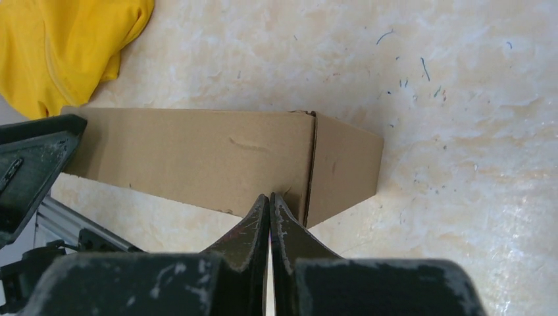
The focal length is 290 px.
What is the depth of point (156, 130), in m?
0.20
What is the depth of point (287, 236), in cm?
9.0
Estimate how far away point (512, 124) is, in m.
0.24
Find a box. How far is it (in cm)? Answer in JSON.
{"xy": [197, 155], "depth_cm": 17.5}
